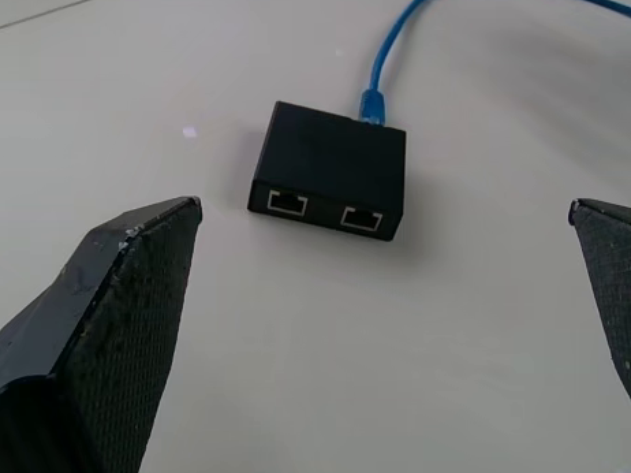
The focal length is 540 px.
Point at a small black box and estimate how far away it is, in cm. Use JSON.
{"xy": [331, 170], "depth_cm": 18.9}
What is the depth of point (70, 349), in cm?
5.8
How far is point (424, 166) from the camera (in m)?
0.22
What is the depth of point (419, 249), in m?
0.19
